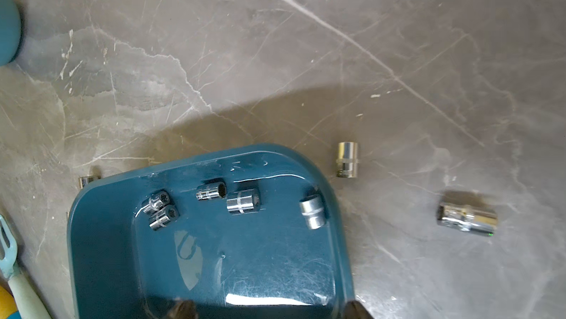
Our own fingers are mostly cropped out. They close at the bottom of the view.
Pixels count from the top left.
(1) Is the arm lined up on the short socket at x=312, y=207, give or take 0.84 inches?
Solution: no
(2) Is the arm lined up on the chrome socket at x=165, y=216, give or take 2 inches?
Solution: no
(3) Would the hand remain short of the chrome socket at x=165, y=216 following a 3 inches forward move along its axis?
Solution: yes
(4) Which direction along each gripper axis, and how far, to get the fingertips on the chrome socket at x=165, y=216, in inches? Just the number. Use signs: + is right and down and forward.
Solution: (-3.8, 2.1, 5.3)
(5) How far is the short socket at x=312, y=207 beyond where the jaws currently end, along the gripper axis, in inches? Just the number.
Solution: 3.8
